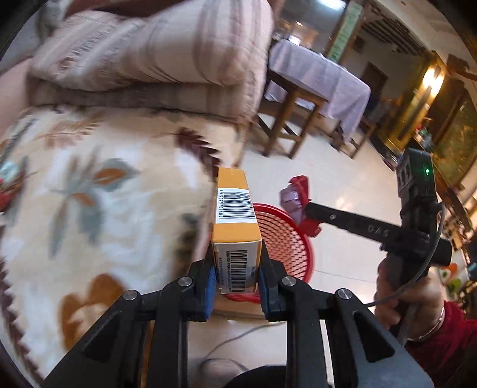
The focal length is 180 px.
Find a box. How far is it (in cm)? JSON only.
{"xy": [235, 232], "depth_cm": 9.1}
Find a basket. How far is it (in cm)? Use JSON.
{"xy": [287, 245], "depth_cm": 40.5}
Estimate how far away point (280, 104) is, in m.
1.486
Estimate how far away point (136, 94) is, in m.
0.312
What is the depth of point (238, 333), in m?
0.461
